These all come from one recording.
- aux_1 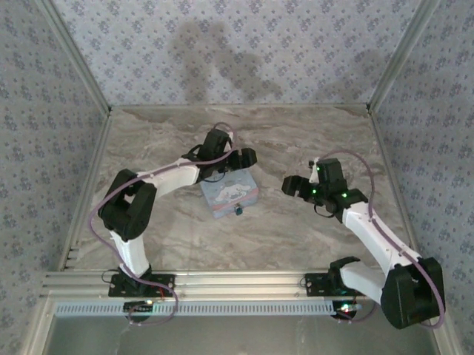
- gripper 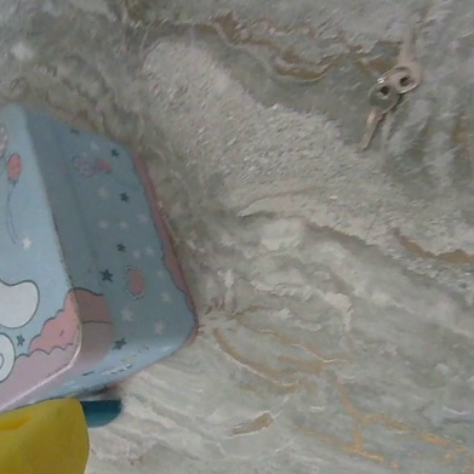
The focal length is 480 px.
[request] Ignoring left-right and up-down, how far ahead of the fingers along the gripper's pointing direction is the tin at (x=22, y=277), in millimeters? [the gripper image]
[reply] 105 mm.
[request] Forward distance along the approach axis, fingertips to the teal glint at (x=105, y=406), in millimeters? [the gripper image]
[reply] 128 mm.
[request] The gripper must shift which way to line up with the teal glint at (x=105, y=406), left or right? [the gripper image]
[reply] Left.
